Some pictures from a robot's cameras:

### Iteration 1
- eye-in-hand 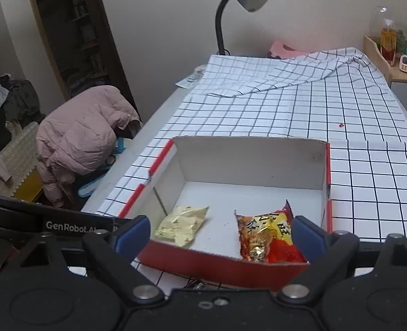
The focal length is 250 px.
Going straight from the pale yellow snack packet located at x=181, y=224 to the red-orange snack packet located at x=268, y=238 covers 14.7 cm.

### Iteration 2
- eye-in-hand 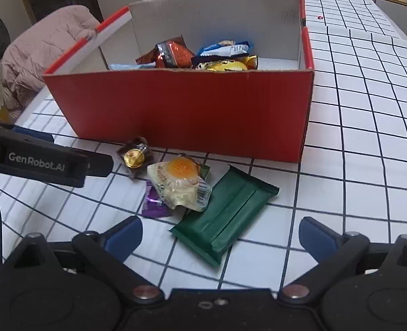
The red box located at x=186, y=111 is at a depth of 21.7 cm.
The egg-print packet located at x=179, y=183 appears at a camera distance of 20.8 cm.
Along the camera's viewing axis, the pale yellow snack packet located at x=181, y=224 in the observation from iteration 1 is 40.1 cm out.
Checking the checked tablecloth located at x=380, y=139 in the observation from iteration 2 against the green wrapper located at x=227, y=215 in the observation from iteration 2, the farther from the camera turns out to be the checked tablecloth.
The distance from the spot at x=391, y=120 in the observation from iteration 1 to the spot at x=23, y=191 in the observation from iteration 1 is 209.7 cm.
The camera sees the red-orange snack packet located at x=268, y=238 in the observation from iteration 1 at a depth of 31.5 cm.
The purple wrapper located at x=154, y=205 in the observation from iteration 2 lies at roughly 22.8 cm from the camera.
